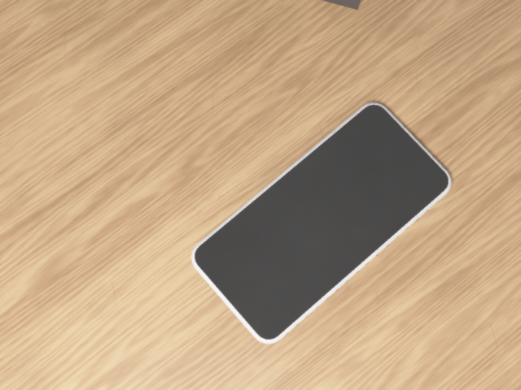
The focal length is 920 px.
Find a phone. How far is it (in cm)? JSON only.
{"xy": [320, 222], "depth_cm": 56.5}
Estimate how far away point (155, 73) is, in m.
0.599
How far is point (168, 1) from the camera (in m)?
0.613
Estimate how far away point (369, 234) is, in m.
0.563
